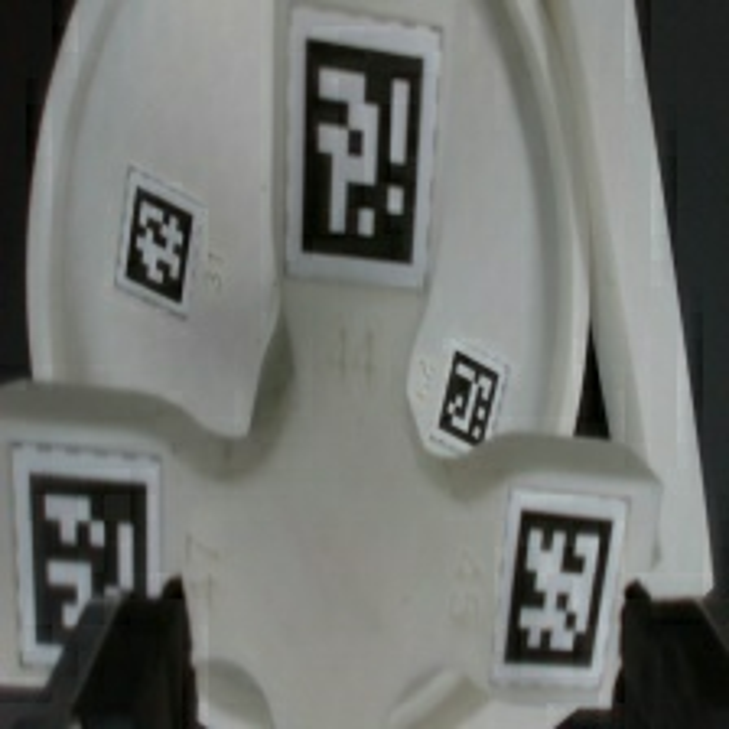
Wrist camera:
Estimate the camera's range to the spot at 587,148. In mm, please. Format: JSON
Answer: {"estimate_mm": 183}
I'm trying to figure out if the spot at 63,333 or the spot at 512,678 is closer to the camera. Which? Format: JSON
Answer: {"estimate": "spot at 512,678"}
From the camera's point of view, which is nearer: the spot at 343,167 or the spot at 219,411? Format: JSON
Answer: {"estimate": "spot at 343,167"}
